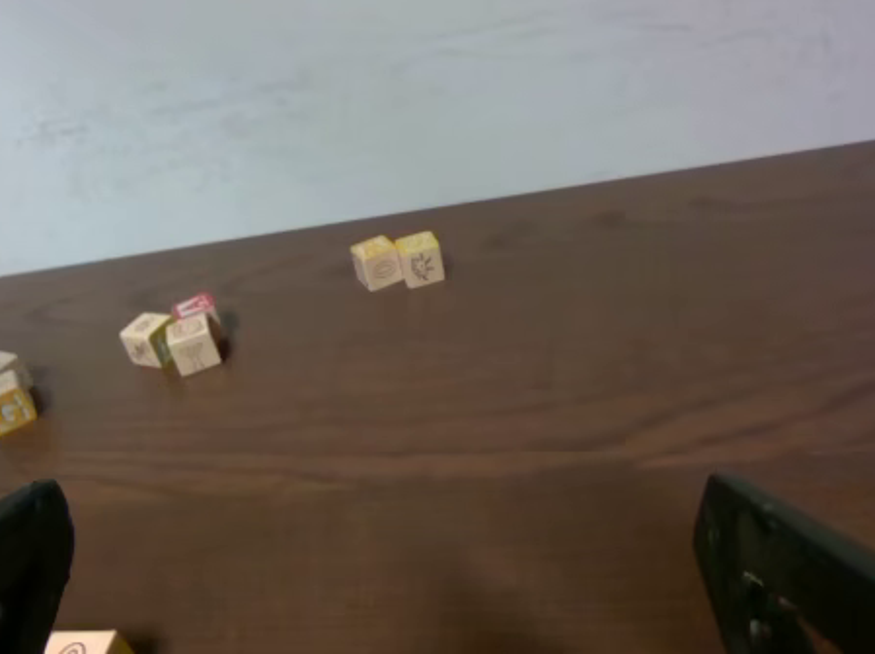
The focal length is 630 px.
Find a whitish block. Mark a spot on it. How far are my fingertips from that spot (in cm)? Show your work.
Where the fingertips would meet: pixel (369, 532), depth ≈ 9.5 cm
Whitish block: pixel (191, 335), depth ≈ 43.5 cm
Forward = object depth - fingertip depth = 43.5 - 9.5 = 34.0 cm
Right of the fingertips ≈ -12.3 cm
Down from the fingertips ≈ -1.1 cm
Distance = √(forward² + right² + down²) = √(34.0² + (-12.3)² + (-1.1)²) = 36.2 cm
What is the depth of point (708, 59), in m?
0.501
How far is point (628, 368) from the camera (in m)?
0.356
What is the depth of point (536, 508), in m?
0.292
